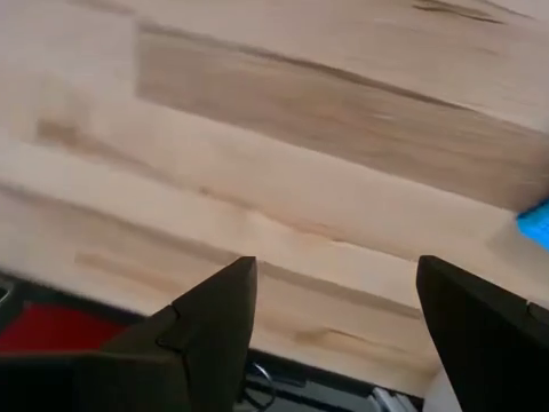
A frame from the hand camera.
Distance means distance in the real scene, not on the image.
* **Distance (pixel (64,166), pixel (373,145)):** 191 millimeters
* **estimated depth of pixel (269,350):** 302 millimeters
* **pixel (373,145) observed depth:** 184 millimeters
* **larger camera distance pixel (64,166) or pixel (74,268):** Pixel (74,268)
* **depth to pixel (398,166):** 187 millimeters
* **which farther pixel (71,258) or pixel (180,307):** Pixel (71,258)
